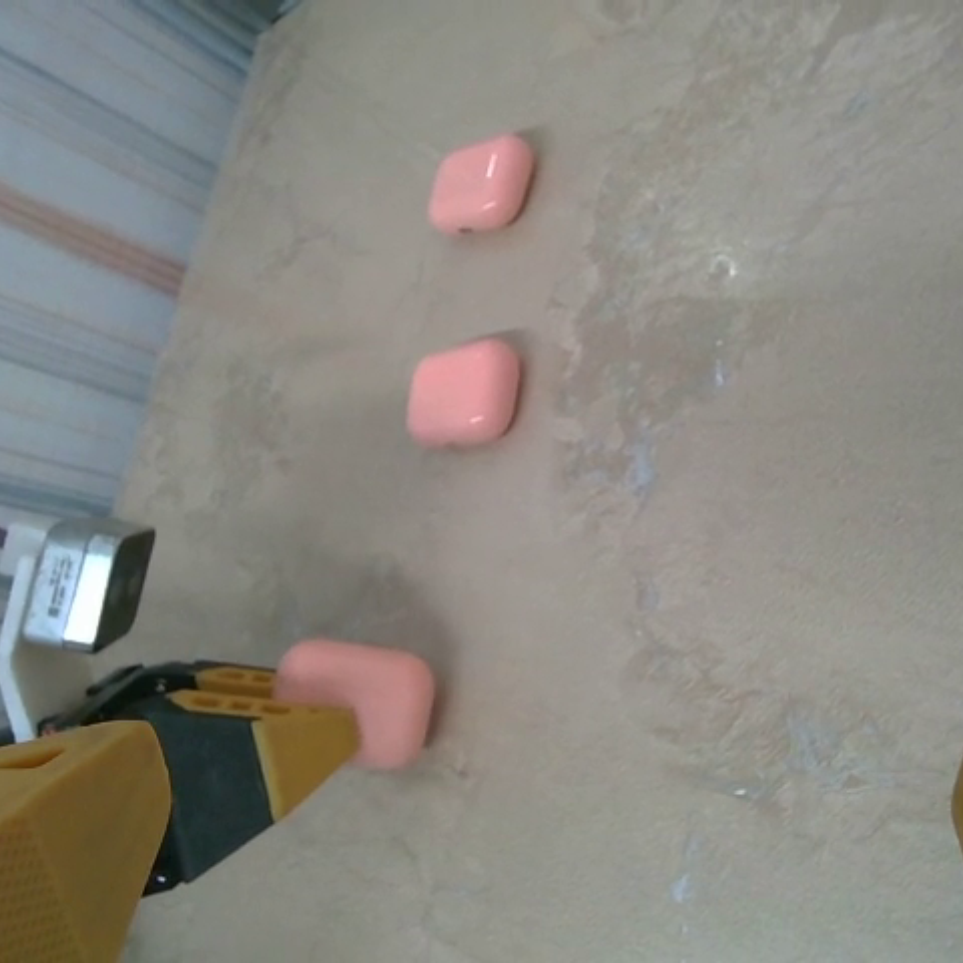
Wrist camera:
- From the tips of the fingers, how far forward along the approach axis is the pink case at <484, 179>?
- 31.8 cm
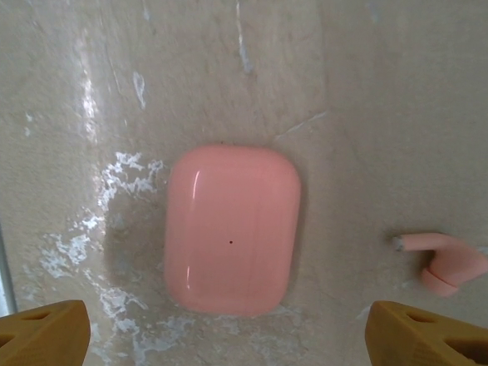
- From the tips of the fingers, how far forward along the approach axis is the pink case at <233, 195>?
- 2.6 cm
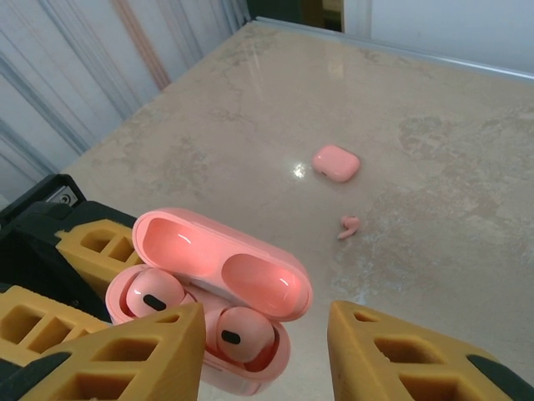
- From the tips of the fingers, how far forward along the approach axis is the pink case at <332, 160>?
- 34.3 cm
